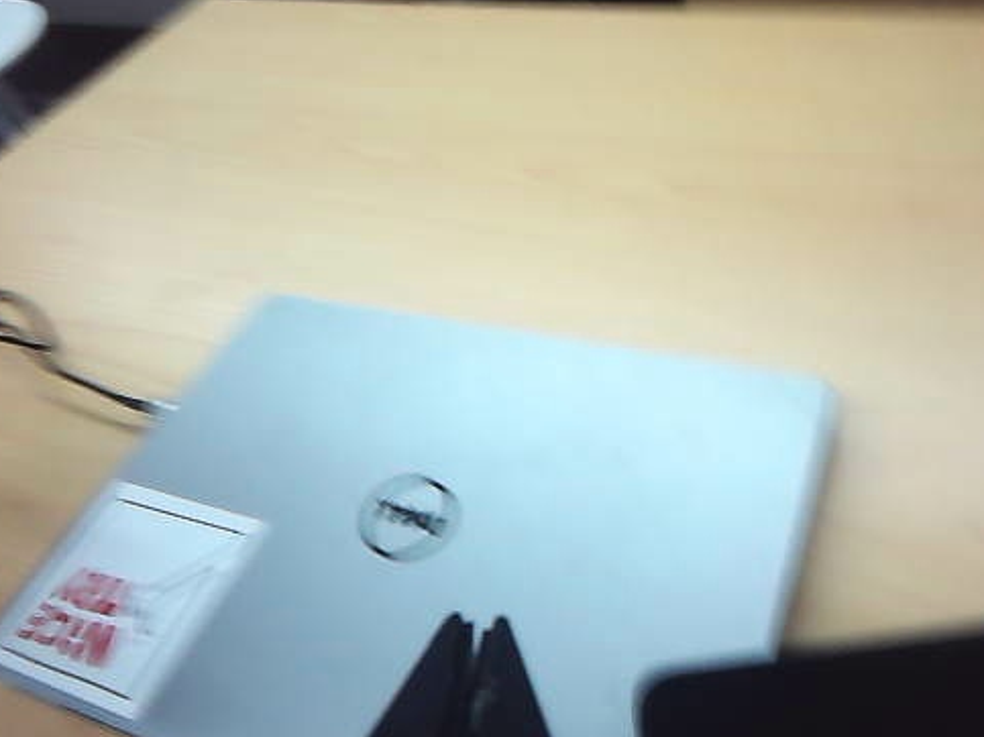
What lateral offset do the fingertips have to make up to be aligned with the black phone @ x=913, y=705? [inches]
4.9 inches right to line up with the black phone @ x=913, y=705.
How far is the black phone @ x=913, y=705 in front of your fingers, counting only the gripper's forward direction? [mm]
About 139 millimetres.
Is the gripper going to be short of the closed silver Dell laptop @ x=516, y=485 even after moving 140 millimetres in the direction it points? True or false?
true
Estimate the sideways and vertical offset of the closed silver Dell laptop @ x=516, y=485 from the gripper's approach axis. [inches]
The alignment correction needed for the closed silver Dell laptop @ x=516, y=485 in the tool frame is 0.7 inches left and 7.9 inches down.
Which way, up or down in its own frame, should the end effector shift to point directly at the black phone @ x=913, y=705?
For pointing at the black phone @ x=913, y=705, the required vertical shift in gripper coordinates is down.
